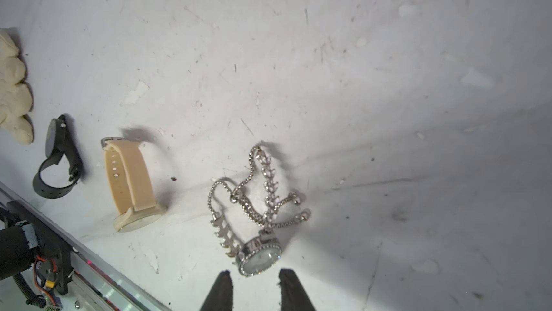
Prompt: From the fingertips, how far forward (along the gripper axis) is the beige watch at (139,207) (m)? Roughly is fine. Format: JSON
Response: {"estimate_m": 0.05}

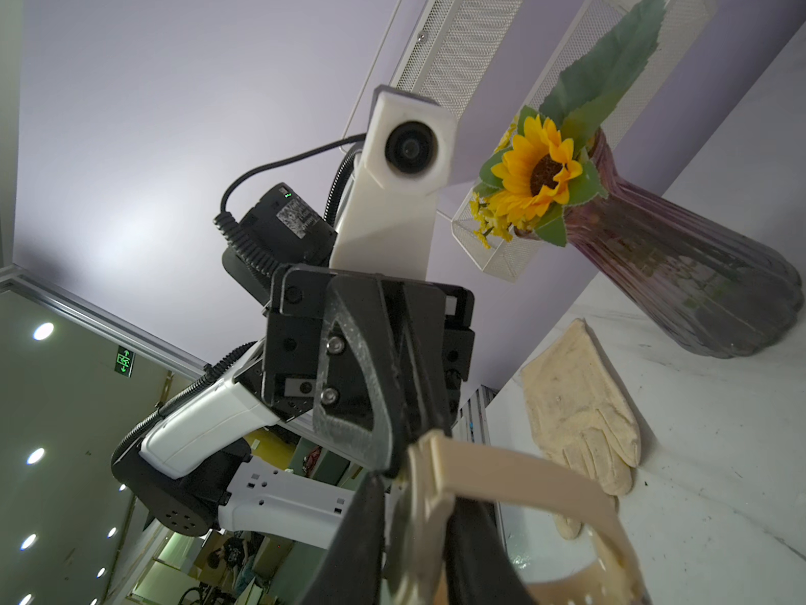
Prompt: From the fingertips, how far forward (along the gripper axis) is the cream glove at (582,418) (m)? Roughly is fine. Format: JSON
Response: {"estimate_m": 0.24}

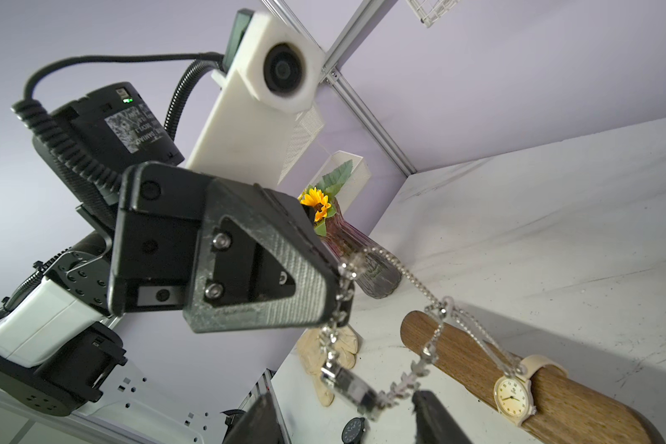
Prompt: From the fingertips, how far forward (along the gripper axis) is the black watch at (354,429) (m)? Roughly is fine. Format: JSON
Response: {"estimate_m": 0.21}

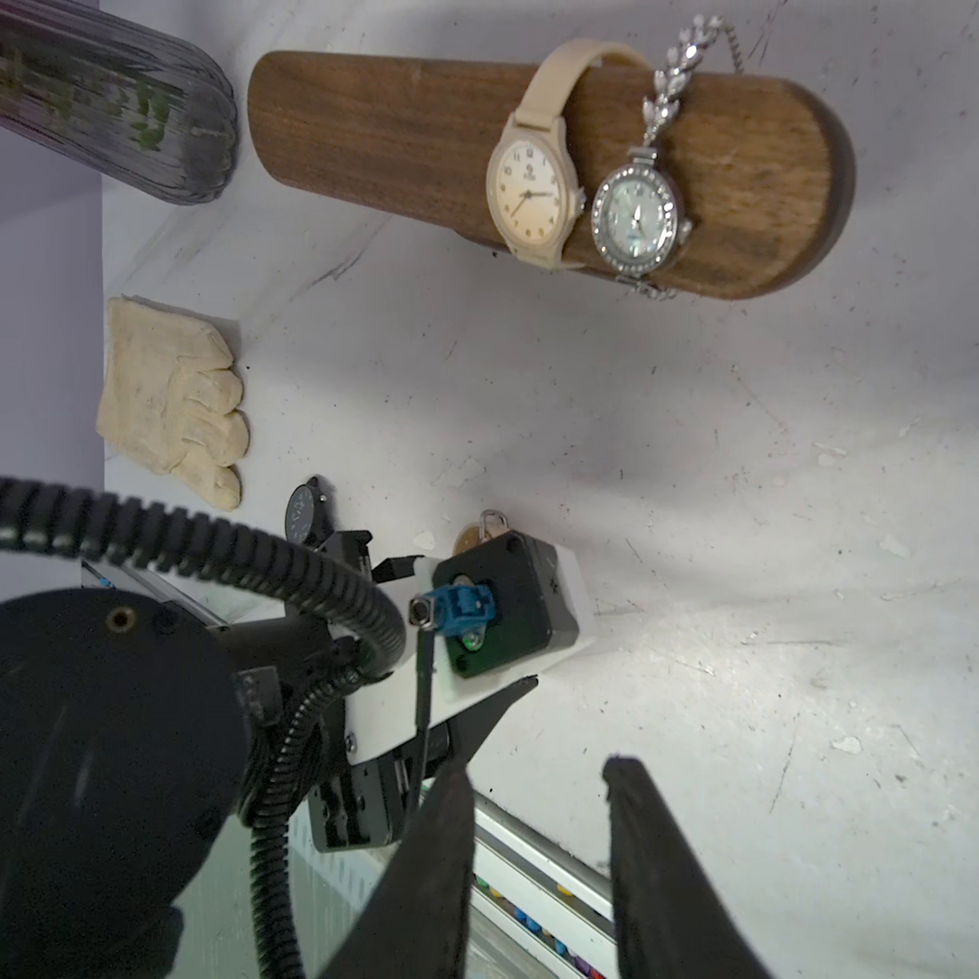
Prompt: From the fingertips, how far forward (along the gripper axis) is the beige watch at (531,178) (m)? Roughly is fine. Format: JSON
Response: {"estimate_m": 0.12}

